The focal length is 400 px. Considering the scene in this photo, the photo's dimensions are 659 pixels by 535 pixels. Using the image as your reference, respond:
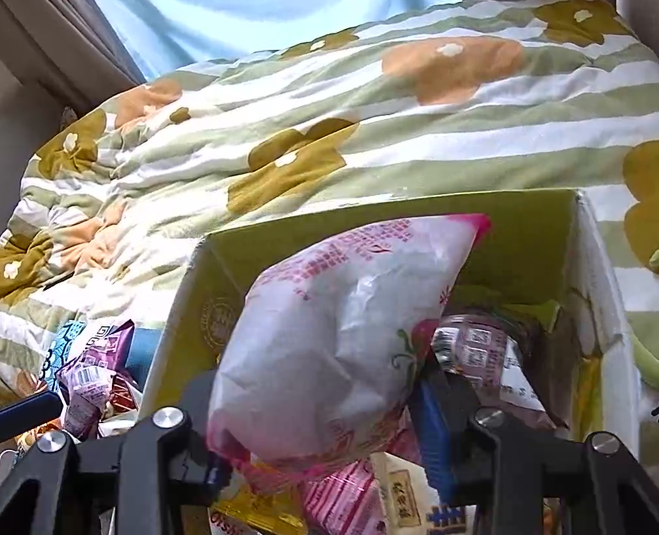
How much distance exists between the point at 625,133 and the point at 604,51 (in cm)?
25.0

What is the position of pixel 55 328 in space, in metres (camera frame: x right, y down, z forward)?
(-0.648, 0.157, 0.790)

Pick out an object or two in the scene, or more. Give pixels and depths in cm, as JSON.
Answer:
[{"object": "pink-and-white bag", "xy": [344, 331], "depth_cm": 9.2}]

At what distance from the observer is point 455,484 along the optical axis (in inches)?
2.65

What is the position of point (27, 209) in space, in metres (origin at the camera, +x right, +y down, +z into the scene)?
(-0.889, -0.154, 0.933)

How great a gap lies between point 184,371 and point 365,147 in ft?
1.779

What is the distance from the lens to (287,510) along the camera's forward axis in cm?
19.4

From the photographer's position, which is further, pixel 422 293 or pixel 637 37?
pixel 637 37

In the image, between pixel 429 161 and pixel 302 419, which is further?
pixel 429 161

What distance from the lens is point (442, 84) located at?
0.675 metres

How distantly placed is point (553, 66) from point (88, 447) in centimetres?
81.9

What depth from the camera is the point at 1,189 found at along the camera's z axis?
1.051 metres

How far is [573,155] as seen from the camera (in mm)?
504

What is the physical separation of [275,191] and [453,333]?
0.555 meters

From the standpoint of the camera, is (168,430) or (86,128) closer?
(168,430)

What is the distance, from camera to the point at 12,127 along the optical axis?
1.120m

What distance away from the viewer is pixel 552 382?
22.4 centimetres

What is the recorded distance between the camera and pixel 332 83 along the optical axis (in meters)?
0.797
